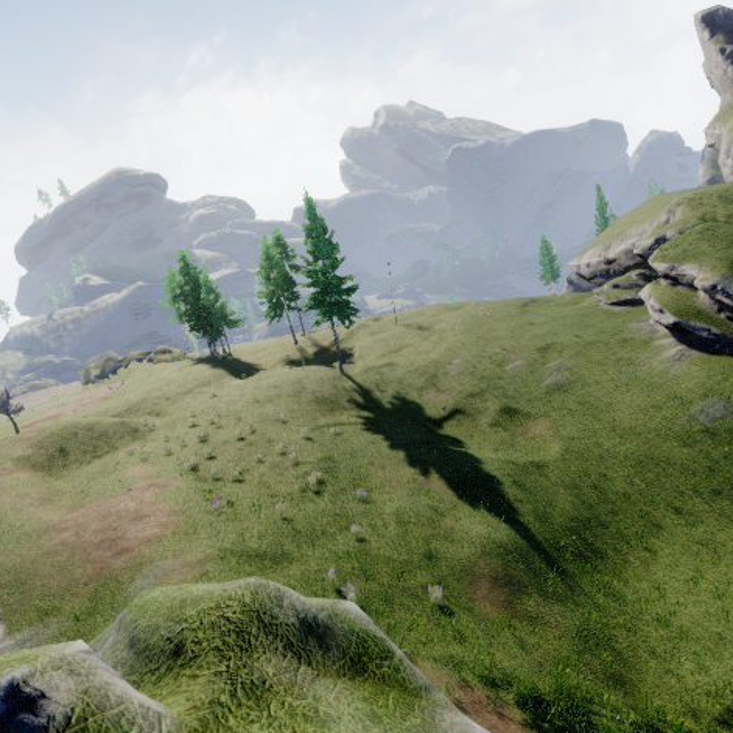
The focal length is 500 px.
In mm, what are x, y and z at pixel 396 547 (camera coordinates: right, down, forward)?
(1134, 7743, 22696)

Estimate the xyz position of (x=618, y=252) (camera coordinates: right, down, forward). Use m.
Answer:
(25.09, -11.66, 52.07)

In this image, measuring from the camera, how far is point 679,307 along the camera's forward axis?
34.7m

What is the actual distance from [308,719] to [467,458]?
93.1ft

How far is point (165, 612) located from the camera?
384cm

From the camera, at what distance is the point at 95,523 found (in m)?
22.8

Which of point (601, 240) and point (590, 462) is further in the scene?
point (601, 240)

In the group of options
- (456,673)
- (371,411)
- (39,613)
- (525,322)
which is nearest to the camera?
(456,673)

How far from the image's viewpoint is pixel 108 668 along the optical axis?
287 centimetres

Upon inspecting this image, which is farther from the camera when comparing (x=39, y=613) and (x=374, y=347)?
(x=374, y=347)

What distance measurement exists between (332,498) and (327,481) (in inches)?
83.1

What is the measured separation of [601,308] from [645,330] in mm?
7228

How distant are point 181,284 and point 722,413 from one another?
53092 mm

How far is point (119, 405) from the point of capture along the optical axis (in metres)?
43.0

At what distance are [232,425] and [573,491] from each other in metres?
21.4

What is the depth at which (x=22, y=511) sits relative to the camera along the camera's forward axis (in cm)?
2479

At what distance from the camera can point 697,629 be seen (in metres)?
20.4

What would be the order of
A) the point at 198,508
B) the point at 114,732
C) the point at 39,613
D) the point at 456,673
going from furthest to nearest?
the point at 198,508 → the point at 39,613 → the point at 456,673 → the point at 114,732

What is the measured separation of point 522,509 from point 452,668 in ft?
35.7

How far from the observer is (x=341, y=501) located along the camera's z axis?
25.5m

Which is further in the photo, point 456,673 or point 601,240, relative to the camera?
point 601,240

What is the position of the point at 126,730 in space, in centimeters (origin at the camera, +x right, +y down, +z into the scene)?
(-116, 173, 246)

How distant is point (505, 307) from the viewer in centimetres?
5283
